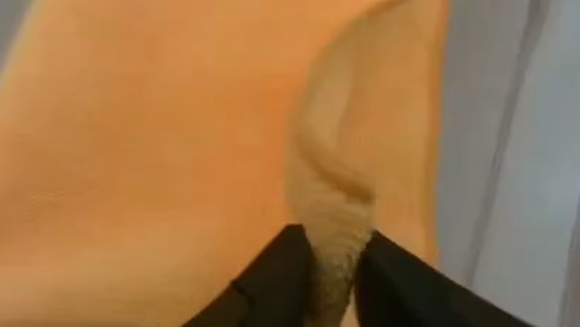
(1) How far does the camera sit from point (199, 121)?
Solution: 15.6 centimetres
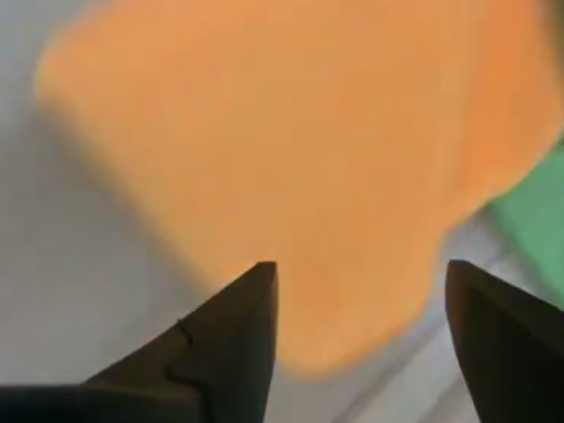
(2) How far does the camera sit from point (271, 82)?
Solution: 19.0 centimetres
